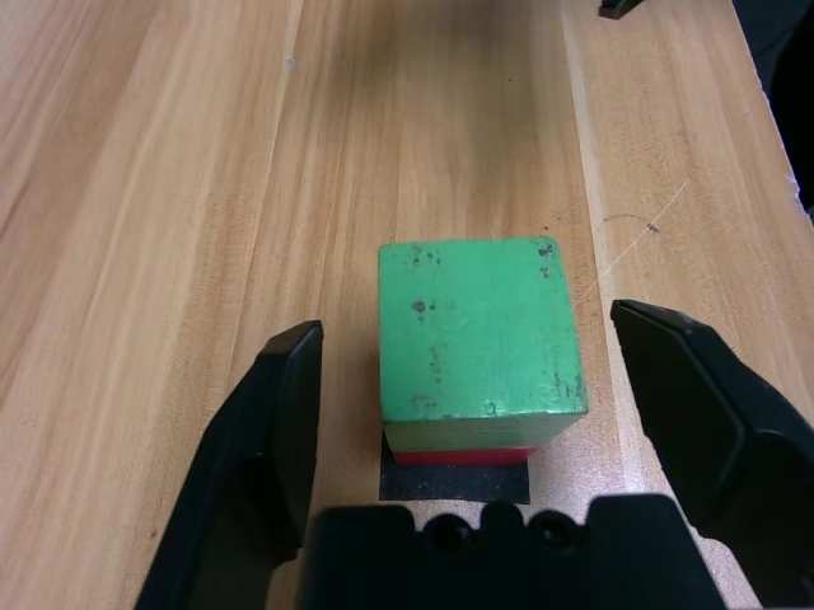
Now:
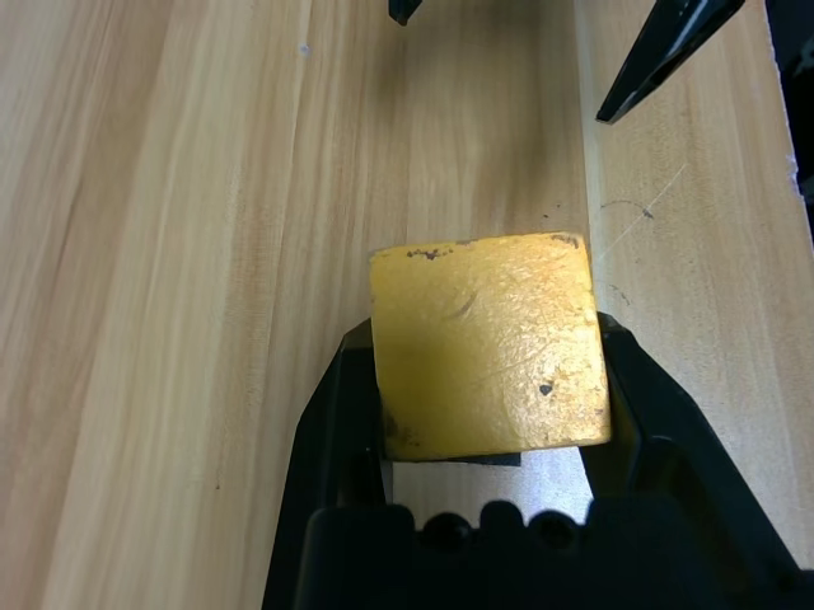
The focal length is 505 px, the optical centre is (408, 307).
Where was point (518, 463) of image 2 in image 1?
[526, 500]
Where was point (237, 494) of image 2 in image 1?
hidden
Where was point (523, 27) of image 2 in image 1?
[514, 50]
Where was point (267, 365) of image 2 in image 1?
[228, 383]
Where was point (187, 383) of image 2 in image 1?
[129, 403]
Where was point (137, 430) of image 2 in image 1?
[59, 461]
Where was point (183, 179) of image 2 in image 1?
[147, 181]
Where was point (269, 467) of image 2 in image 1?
hidden
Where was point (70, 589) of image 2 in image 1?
out of view
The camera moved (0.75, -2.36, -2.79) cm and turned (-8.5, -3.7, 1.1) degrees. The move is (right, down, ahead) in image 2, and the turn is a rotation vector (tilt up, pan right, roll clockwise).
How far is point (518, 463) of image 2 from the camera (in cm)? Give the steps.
Match in image 1: (526, 500)
Lens distortion: small
Corrected for the turn = (526, 500) rotated by (8.5, 3.7, -1.1) degrees = (558, 418)
Parallax in y = 418 - 463 = -45 px
Pixels from centre = 418 - 307 = 111 px
Depth = (focal length * move down - pixels from centre * move ahead) / parallax = (505 * (-2.36) - 111 * (-2.79)) / (-45) = (-1191.8 - (-309.69)) / (-45) = -882.11 / (-45) = 19.6 cm
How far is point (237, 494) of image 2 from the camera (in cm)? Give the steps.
Match in image 1: hidden, so can't triangulate
Depth: about 20.2 cm
